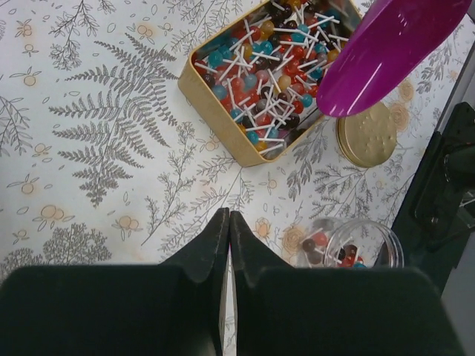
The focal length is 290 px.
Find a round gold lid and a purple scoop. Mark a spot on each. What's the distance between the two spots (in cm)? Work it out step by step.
Round gold lid: pixel (365, 133), depth ~ 34.2 cm
Purple scoop: pixel (398, 31), depth ~ 21.3 cm
Gap across the image ~ 6.5 cm
Depth gap = 34.2 - 21.3 = 12.9 cm
Straight-line distance = sqrt(gap across the image**2 + depth gap**2) = sqrt(6.5**2 + 12.9**2) = 14.4 cm
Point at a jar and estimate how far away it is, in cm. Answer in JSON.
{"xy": [335, 241], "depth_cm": 29.9}
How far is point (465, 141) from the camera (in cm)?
41.5
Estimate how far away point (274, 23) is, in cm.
30.8
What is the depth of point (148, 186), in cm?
26.4
